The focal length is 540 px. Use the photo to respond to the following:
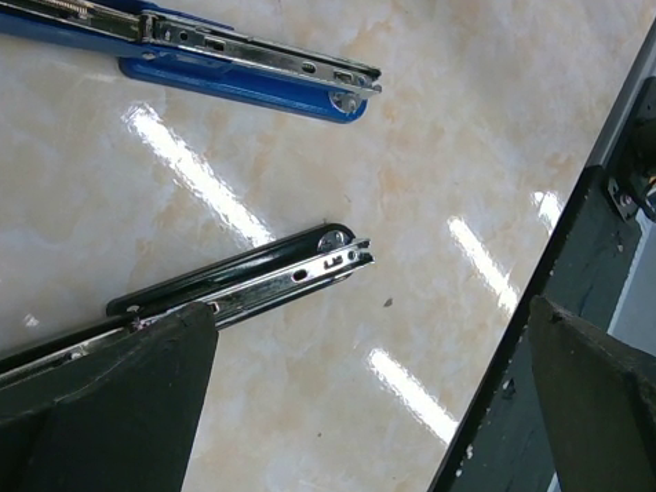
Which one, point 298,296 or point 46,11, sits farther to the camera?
point 298,296

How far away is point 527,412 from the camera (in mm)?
456

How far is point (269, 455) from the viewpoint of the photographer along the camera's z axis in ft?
1.025

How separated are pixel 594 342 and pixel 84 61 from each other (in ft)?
0.831

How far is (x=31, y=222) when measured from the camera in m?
0.246

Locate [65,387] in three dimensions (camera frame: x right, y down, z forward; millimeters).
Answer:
(-43, 23, 90)

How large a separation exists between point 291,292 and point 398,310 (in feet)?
0.367

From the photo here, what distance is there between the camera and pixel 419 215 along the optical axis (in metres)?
0.390

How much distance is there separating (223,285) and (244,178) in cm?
6.7

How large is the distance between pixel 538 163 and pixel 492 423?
23.5 cm

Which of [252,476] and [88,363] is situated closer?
[88,363]

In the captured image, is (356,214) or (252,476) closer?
(252,476)

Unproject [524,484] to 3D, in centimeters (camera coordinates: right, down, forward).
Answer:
(16.8, 20.4, 44.7)

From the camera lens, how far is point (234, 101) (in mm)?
306

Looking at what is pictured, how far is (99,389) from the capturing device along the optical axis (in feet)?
0.301

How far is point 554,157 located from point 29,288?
445 millimetres

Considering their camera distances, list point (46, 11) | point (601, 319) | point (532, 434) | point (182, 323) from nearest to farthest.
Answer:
point (182, 323), point (46, 11), point (532, 434), point (601, 319)

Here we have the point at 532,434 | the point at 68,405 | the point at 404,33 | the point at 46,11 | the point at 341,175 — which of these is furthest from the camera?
the point at 532,434

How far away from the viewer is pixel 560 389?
119 mm

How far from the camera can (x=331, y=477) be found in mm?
337

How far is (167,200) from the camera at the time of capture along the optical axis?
0.926ft

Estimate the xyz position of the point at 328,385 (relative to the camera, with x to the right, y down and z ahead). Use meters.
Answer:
(0.001, 0.087, 0.338)

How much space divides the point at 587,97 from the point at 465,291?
0.924 ft
